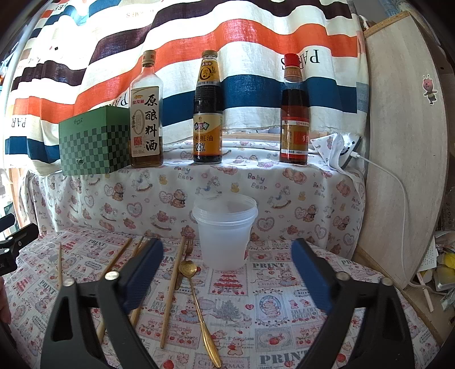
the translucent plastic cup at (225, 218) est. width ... 8 cm
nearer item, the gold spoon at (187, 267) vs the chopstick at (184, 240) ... the gold spoon
